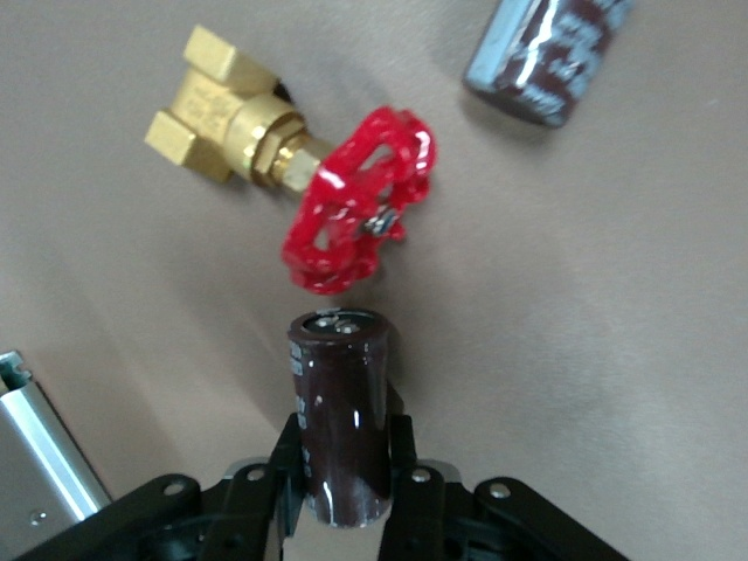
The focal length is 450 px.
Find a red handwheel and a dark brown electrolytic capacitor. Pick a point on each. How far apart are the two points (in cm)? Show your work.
Red handwheel: pixel (358, 200), depth ≈ 9.8 cm
Dark brown electrolytic capacitor: pixel (339, 408), depth ≈ 12.4 cm
Offset in the image plane ≈ 5.2 cm
Depth offset = 12.4 - 9.8 = 2.6 cm
Straight-line distance = sqrt(offset in the image plane^2 + depth offset^2) = sqrt(5.2^2 + 2.6^2) = 5.8 cm
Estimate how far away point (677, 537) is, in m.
0.17
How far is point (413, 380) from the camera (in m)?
0.16
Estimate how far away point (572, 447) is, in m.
0.16
